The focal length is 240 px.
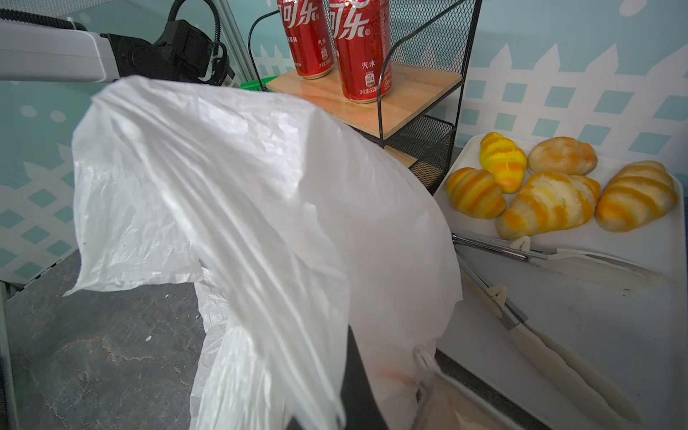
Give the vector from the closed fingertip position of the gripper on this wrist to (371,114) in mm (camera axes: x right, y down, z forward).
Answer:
(41, -154, 197)

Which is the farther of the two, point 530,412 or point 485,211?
point 485,211

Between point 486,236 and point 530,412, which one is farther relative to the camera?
point 486,236

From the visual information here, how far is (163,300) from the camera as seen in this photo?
388 mm

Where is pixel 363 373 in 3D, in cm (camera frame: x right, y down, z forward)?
(0.7, 4.4, 6.8)

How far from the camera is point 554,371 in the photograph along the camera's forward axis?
219mm

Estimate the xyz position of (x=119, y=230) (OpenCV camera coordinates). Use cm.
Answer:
(-12.7, 1.4, 13.9)

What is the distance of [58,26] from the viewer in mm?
288

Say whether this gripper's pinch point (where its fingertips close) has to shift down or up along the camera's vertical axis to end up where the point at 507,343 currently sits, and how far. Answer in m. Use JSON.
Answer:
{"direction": "down", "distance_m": 0.086}

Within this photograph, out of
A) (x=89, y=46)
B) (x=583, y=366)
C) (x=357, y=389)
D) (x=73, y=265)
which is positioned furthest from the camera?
(x=73, y=265)

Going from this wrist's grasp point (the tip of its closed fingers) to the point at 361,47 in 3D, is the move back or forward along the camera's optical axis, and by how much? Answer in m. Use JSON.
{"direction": "forward", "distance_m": 0.166}

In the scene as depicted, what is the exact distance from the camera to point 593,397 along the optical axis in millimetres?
199

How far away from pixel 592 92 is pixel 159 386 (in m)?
0.698

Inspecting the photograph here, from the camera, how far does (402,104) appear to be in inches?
11.48

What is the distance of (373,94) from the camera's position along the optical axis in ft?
0.971

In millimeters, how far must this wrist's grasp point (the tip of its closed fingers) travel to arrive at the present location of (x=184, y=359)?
337

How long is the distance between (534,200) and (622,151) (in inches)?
7.60

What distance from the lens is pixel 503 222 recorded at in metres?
0.329

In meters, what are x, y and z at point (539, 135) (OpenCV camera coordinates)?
(0.347, -0.113, 0.414)

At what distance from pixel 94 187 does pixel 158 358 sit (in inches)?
12.42

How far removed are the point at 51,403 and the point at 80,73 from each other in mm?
407

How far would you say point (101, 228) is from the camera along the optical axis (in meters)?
0.134

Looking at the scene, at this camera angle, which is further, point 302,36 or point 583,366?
point 302,36

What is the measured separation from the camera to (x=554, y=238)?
1.028ft

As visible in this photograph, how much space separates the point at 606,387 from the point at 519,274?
0.114m

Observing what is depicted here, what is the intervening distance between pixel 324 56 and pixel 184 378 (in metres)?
0.465

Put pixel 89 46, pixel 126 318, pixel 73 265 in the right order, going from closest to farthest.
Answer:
pixel 89 46 → pixel 126 318 → pixel 73 265
